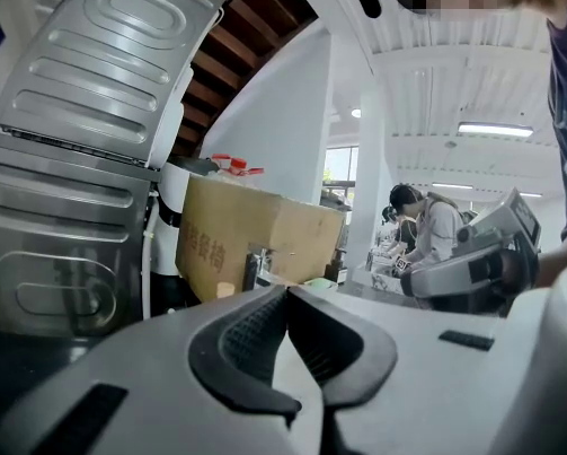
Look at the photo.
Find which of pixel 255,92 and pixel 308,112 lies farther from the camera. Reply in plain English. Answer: Farther: pixel 255,92
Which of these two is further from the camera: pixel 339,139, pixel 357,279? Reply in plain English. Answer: Pixel 339,139 sits farther back.
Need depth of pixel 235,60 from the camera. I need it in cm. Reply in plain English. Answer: Close to 106.8 centimeters.
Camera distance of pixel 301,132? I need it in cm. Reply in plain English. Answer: It's 103.6 centimeters away.
